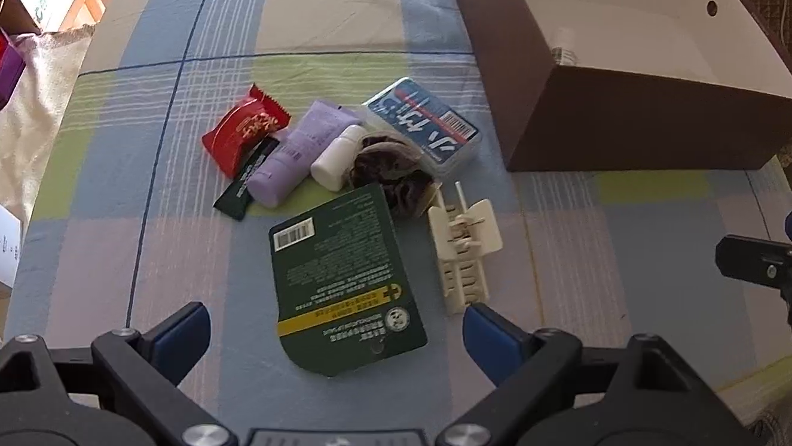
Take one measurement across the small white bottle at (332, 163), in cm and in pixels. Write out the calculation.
True span: about 5.0 cm
Edge pixels: (322, 185), (350, 126)
Span in pixels = sqrt((350 - 322)^2 + (185 - 126)^2) = 65 px
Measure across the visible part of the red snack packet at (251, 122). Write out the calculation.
True span: about 6.7 cm
Edge pixels: (214, 160), (274, 100)
Span in pixels = sqrt((274 - 214)^2 + (160 - 100)^2) = 85 px
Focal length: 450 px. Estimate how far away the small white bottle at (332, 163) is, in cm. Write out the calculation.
Distance = focal length * true span / span in pixels = 450 * 5.0 / 65 = 34.6 cm
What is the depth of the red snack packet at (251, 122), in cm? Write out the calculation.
Distance = focal length * true span / span in pixels = 450 * 6.7 / 85 = 35.5 cm
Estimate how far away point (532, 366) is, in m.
0.082
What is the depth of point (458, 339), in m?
0.278
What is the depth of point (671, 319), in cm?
27.0
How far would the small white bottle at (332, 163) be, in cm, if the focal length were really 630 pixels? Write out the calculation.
Distance = focal length * true span / span in pixels = 630 * 5.0 / 65 = 48.5 cm
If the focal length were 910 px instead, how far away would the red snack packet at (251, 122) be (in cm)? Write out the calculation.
Distance = focal length * true span / span in pixels = 910 * 6.7 / 85 = 71.7 cm
